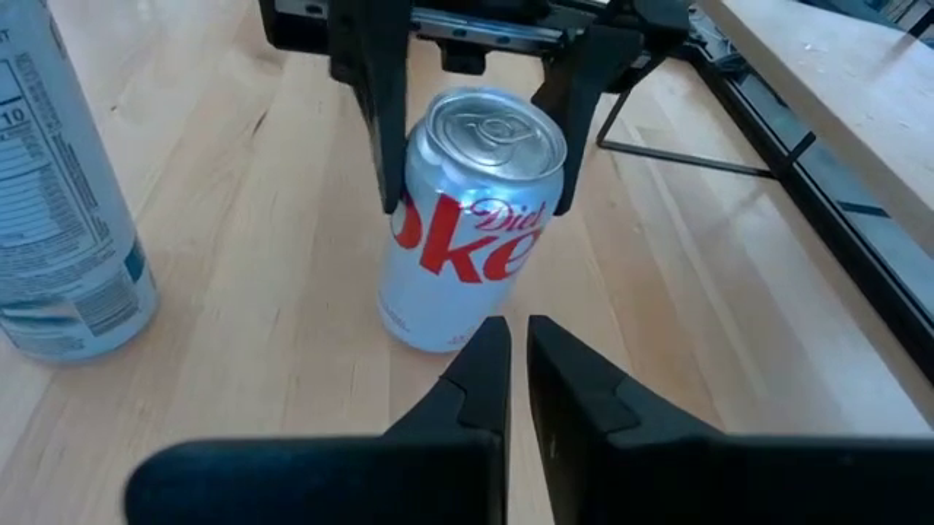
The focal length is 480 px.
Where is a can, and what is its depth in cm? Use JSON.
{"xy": [488, 148], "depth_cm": 16.6}
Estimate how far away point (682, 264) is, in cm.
35.0
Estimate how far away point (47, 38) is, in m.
0.128
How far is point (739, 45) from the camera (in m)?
0.276
